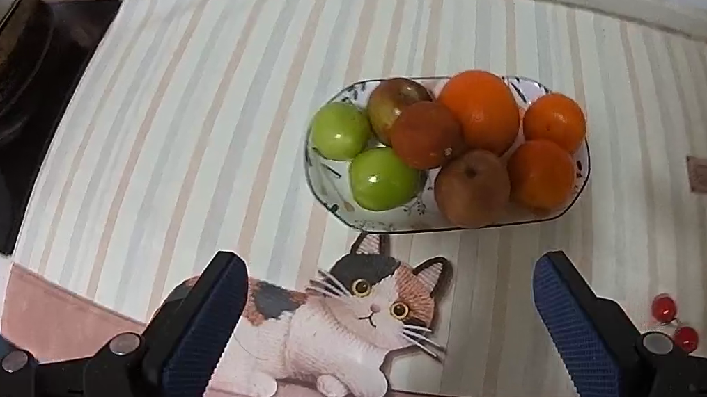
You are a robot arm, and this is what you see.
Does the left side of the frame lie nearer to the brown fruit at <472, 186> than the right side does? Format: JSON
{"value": "no"}
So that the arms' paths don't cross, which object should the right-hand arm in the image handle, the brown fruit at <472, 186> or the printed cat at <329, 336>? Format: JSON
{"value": "the brown fruit"}
